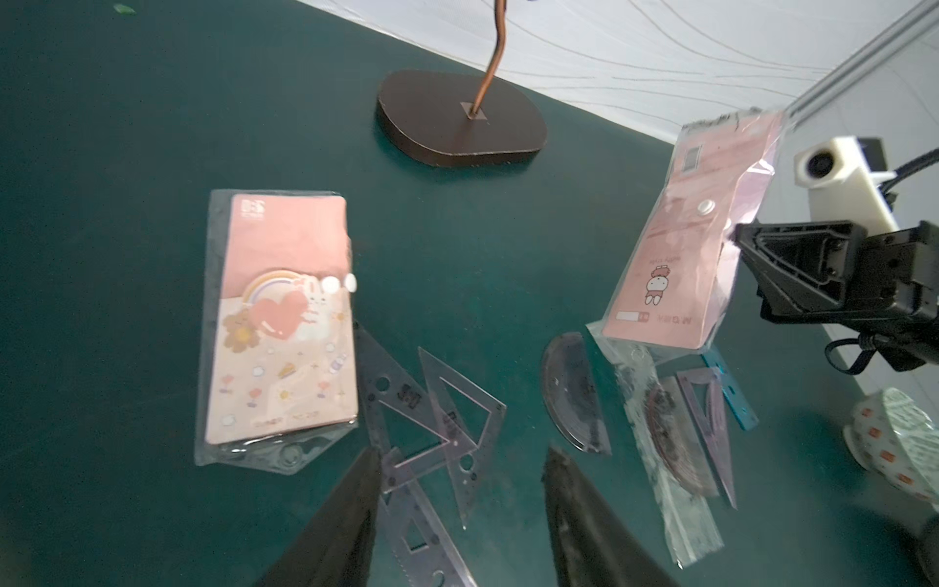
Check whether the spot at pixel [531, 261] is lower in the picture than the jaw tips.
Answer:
No.
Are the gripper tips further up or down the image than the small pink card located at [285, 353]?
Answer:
Down.
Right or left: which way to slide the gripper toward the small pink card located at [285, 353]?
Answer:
Left.
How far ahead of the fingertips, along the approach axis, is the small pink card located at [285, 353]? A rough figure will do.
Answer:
10cm.
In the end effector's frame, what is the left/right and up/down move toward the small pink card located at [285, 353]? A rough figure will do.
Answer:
11cm left, 4cm down.
